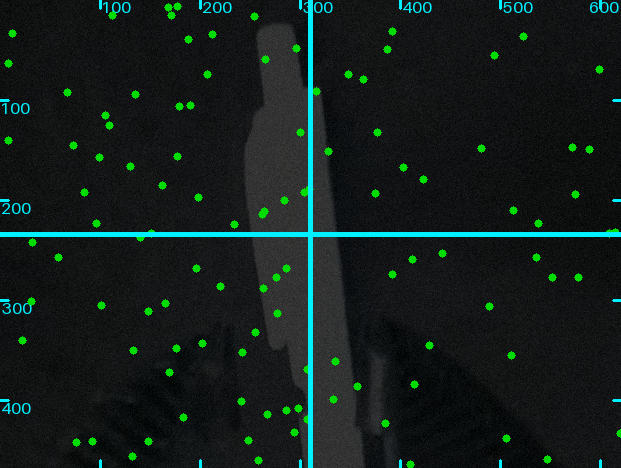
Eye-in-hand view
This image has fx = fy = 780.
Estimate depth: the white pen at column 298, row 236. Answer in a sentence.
Measured from the camera, the white pen at column 298, row 236 is 130 millimeters away.
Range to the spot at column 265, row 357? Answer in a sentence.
The distance between the lens and the spot at column 265, row 357 is 156 millimeters.
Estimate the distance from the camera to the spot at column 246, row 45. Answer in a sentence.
The estimated depth of the spot at column 246, row 45 from the camera is 124 millimeters.
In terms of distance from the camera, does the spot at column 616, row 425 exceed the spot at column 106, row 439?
yes
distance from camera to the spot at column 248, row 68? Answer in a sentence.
The spot at column 248, row 68 is at a depth of 126 millimeters.
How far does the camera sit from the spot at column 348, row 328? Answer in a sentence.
The distance between the lens and the spot at column 348, row 328 is 146 millimeters.
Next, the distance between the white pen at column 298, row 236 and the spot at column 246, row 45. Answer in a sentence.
The distance from the white pen at column 298, row 236 to the spot at column 246, row 45 is 32 millimeters.
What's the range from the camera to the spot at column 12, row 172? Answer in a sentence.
The spot at column 12, row 172 lies at roughly 139 millimeters from the camera.
